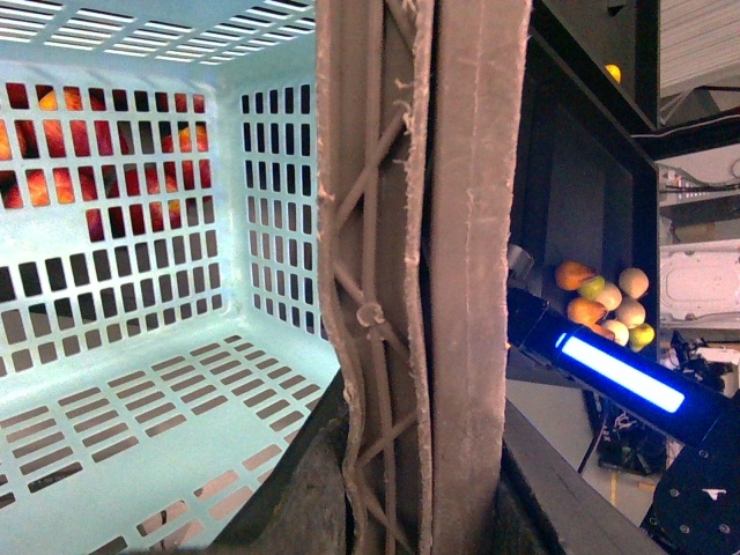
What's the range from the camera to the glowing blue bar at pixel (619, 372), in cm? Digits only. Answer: 39.4
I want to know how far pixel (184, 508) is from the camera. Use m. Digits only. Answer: 0.251
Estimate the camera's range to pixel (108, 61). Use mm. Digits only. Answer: 281
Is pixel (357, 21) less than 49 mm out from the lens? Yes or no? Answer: No
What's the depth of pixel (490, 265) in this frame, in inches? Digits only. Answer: 2.9
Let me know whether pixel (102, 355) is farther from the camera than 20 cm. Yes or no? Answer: Yes
